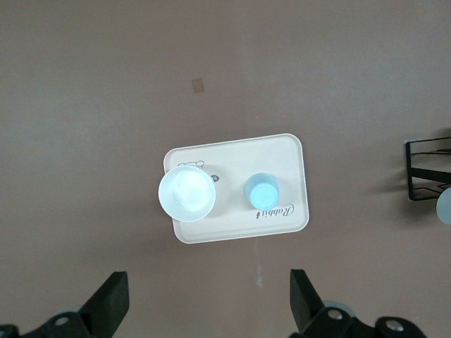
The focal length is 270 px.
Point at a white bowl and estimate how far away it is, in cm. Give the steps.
Position in the image: (187, 196)
Opposite edges: (158, 193), (215, 193)
Size in pixels = 215 - 158 = 57 px
Actual size ≈ 11.9 cm
Depth = focal length * actual size / size in pixels = 270 * 11.9 / 57 = 56.4 cm
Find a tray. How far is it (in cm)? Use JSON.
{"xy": [232, 144], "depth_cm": 60.2}
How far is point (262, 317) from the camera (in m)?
0.644
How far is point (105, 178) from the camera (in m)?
0.625
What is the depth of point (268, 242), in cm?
62.4
